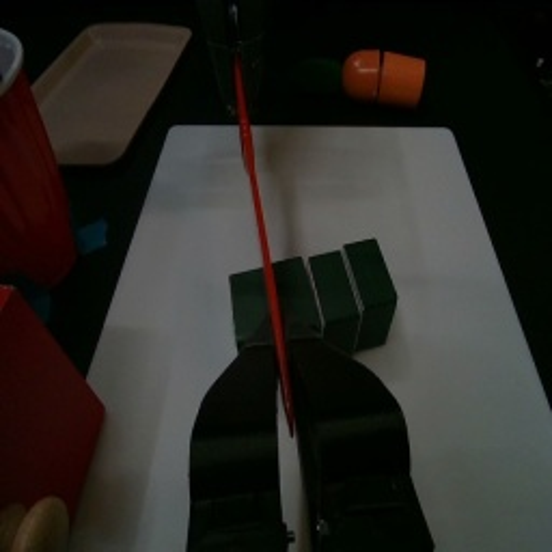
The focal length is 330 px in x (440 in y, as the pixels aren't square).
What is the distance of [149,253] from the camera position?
23.2 cm

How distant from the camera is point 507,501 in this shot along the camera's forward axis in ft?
0.495

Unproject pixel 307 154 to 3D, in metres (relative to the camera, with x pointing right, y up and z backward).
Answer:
(0.025, 0.079, -0.274)

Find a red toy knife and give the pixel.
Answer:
(246, 136)

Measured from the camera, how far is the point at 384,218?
236mm

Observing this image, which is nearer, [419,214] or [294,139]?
[419,214]

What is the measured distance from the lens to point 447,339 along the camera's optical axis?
19.0 centimetres

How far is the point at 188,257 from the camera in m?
0.228

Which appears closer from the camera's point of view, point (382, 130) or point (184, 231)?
point (184, 231)

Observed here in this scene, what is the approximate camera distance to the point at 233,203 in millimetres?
251

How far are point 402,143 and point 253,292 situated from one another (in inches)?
7.08

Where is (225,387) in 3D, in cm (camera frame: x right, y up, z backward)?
(-1.4, -2.1, -8.9)

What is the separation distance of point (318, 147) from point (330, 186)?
0.125ft

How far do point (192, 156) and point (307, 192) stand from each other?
0.335 ft

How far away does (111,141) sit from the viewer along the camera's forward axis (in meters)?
0.296

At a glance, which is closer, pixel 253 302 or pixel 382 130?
pixel 253 302

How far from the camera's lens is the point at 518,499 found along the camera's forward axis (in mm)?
151

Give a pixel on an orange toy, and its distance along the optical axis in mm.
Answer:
(382, 76), 285 mm

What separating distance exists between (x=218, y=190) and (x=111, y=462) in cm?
15.7
